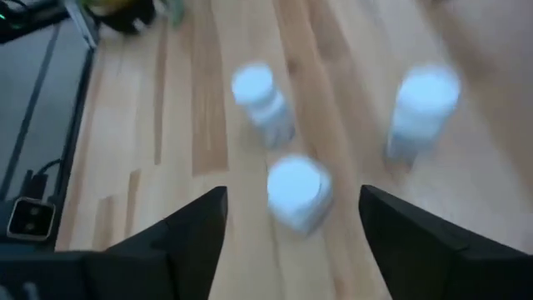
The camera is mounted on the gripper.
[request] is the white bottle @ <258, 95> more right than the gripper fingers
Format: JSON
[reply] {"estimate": false}
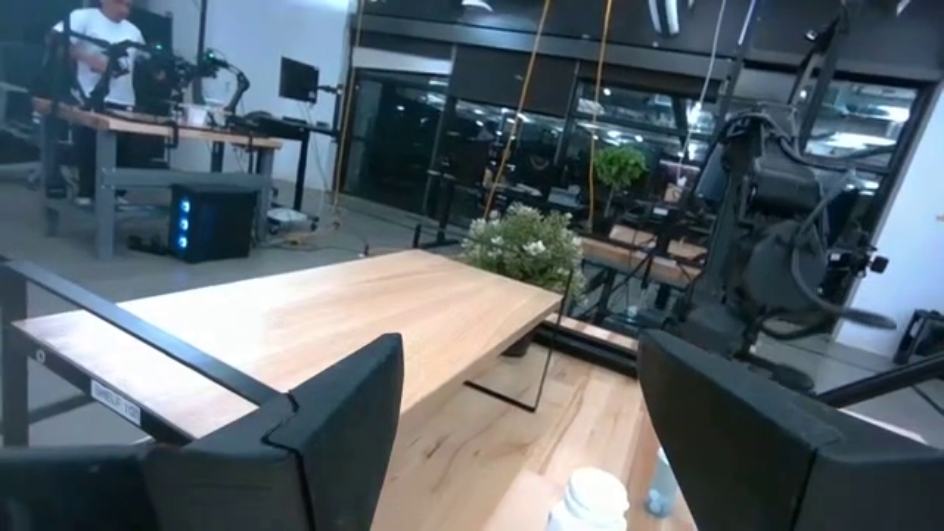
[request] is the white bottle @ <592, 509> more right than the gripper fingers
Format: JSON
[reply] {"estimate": true}
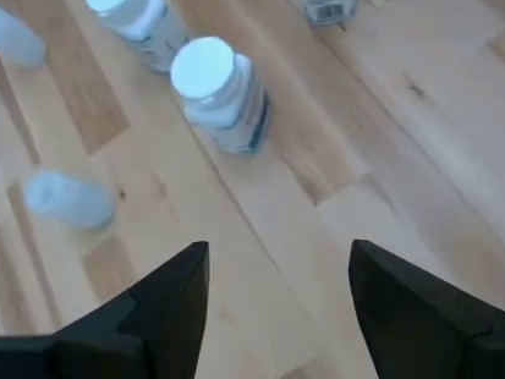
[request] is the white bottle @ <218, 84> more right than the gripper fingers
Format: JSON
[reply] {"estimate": false}
